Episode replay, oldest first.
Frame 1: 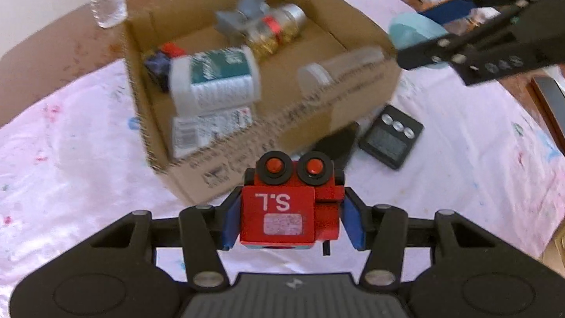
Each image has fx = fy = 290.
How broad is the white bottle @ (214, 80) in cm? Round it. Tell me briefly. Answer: Maybe 8 cm.
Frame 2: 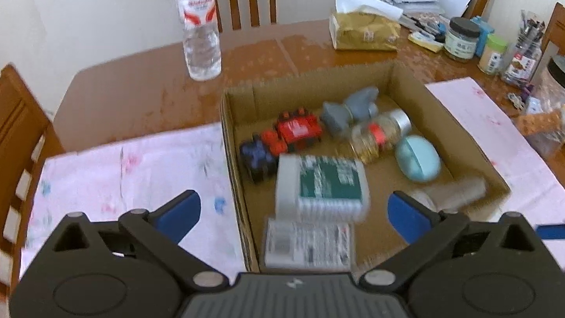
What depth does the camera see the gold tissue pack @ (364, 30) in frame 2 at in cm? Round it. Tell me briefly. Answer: 52 cm.
